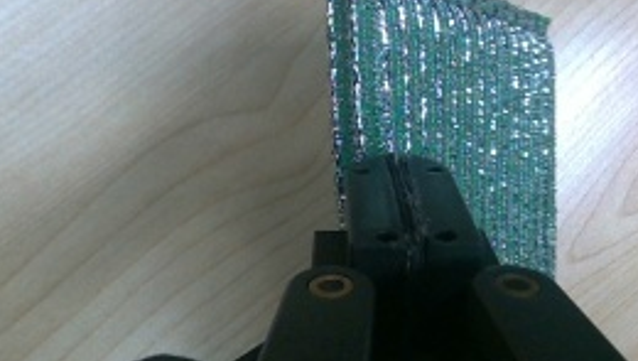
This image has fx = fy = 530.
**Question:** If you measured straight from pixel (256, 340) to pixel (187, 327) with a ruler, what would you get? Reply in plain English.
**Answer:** The distance separating pixel (256, 340) and pixel (187, 327) is roughly 2.4 cm.

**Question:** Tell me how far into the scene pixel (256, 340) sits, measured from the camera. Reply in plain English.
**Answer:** The photo places pixel (256, 340) at a depth of 18.6 cm.

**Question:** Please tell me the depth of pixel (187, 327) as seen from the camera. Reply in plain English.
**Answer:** The distance between the camera and pixel (187, 327) comes out to 18.2 cm.

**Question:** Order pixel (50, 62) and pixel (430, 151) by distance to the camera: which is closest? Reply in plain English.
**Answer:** Of the two, pixel (50, 62) and pixel (430, 151), the one nearest the camera is pixel (430, 151).

